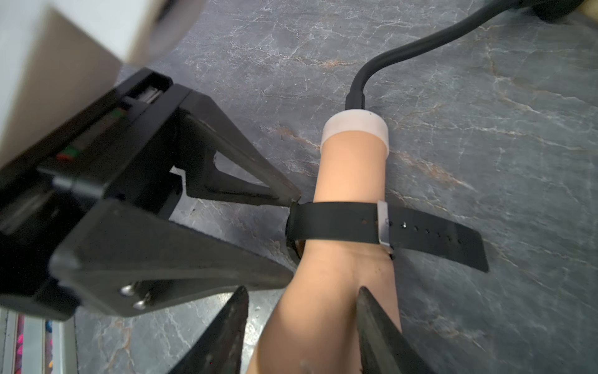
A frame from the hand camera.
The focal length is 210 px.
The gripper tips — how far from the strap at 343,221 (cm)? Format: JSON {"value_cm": 3.9}
